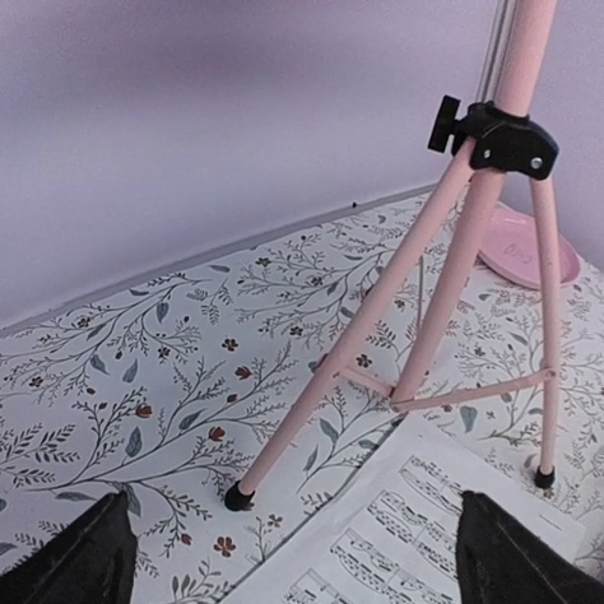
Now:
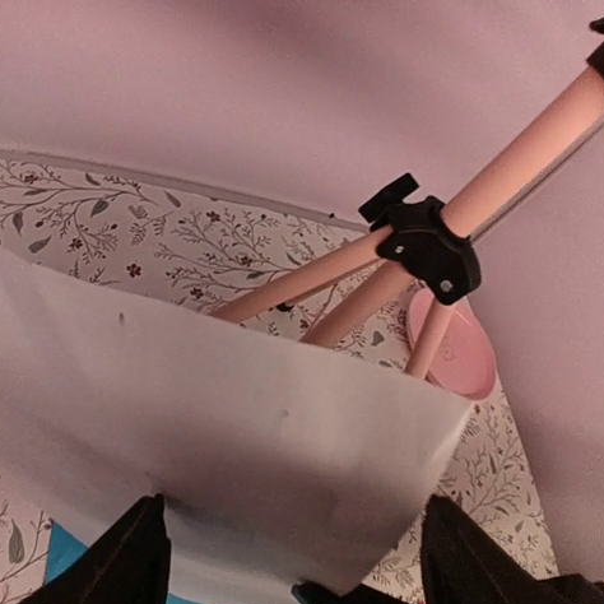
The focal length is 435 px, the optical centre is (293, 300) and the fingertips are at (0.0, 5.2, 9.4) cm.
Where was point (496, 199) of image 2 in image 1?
[530, 69]
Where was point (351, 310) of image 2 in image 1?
[461, 254]
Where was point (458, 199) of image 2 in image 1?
[503, 88]
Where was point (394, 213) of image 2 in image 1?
[466, 126]
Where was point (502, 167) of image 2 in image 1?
[516, 45]
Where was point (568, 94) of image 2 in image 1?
out of view
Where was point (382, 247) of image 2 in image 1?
[474, 160]
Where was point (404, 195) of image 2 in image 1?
[454, 114]
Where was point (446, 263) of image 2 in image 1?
[527, 142]
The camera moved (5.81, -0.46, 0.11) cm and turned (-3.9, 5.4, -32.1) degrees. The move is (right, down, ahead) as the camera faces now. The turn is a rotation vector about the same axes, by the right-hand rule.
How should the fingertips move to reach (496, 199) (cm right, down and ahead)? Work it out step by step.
Same point in image 1: (530, 69)
Lens distortion: too large to triangulate
Estimated depth ≈ 18.2 cm
Right of the camera ≈ 9.4 cm
Down from the camera ≈ -4.7 cm
Offset = (right, down, depth) - fingertips = (9.4, -4.7, 18.2) - (0.0, 5.2, 9.4) = (9.4, -9.9, 8.8) cm
Between the fingers? no
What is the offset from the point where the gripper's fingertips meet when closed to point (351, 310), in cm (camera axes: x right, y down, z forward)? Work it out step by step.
Same point in image 1: (461, 254)
Lens distortion: too large to triangulate
Estimated depth ≈ 25.7 cm
Right of the camera = (x - centre x) · depth / focal length = (351 - 293) · 25.7 / 435 = 3.4 cm
Down from the camera = (y - centre y) · depth / focal length = (310 - 300) · 25.7 / 435 = 0.6 cm
Offset = (right, down, depth) - fingertips = (3.4, 0.6, 25.7) - (0.0, 5.2, 9.4) = (3.4, -4.6, 16.3) cm
Between the fingers? no
